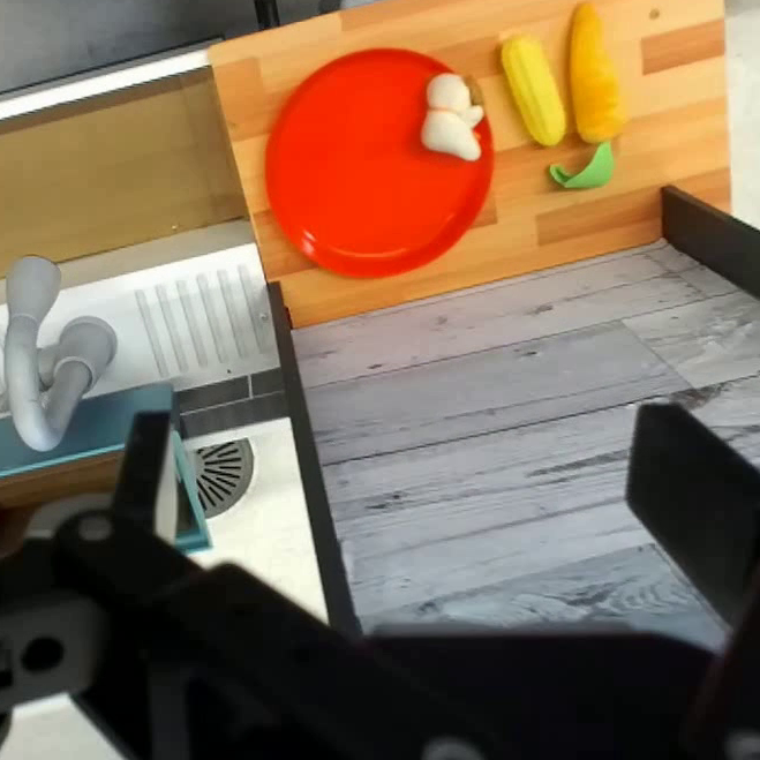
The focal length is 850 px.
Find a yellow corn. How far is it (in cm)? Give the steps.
Pixel: (534, 91)
Edges: (515, 35), (553, 146)
Size in pixels = √((553 - 515)² + (146 - 35)²) = 117 px
Real size ≈ 8.7 cm
Distance = focal length · real size / size in pixels = 850 · 8.7 / 117 = 63.2 cm
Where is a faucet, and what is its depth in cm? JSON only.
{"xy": [24, 355], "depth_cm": 51.1}
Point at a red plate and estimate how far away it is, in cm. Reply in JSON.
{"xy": [366, 182], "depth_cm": 66.9}
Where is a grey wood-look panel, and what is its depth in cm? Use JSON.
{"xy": [495, 438], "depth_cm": 50.2}
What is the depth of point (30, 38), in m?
1.13
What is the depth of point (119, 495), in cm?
12.5
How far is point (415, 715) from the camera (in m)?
0.07
